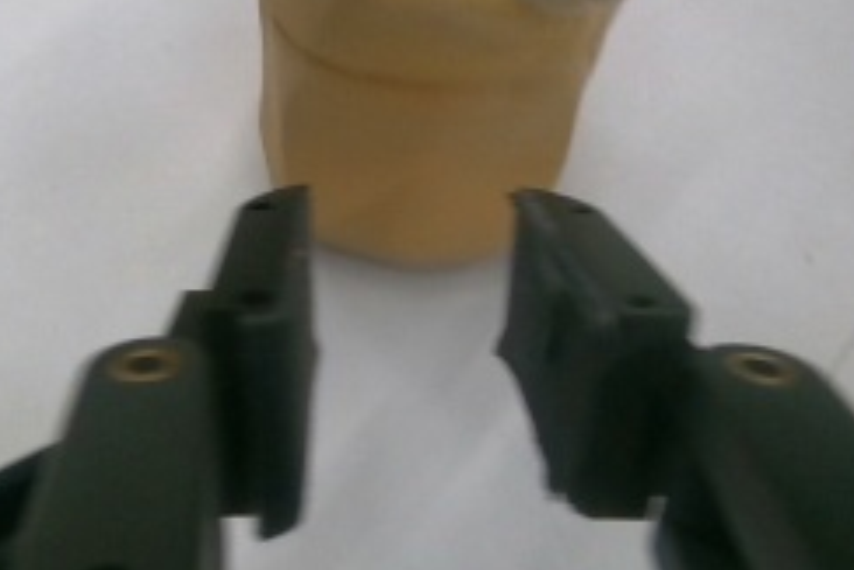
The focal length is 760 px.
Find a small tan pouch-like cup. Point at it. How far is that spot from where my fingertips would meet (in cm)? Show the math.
Where the fingertips would meet: pixel (394, 292), depth ≈ 10.8 cm
Small tan pouch-like cup: pixel (425, 75), depth ≈ 12.5 cm
Ahead = object depth - fingertip depth = 12.5 - 10.8 = 1.7 cm
Right of the fingertips ≈ 0.6 cm
Down from the fingertips ≈ -3.7 cm
Straight-line distance = √(ahead² + right² + down²) = √(1.7² + 0.6² + (-3.7)²) = 4.1 cm
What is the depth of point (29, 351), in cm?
16.6
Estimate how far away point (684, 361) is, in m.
0.082
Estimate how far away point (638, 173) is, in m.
0.192
